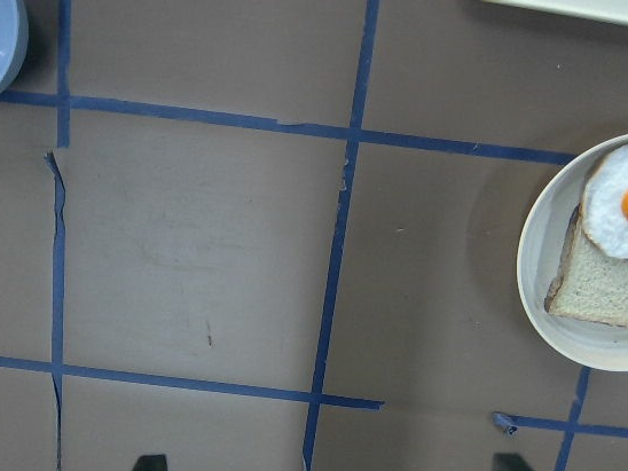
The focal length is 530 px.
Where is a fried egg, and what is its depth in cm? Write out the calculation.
Pixel: (615, 194)
Opposite edges: (614, 151), (614, 257)
Size in pixels = 257 − 151 = 106 px
True size ≈ 8.4 cm
Distance = focal length × true size ÷ size in pixels = 530 × 8.4 ÷ 106 = 42.0 cm
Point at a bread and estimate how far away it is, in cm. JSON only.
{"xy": [597, 287], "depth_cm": 44.1}
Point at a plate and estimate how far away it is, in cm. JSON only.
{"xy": [593, 344], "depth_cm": 46.2}
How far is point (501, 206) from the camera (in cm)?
44.7
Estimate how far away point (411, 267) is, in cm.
46.0
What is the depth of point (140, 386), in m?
0.488
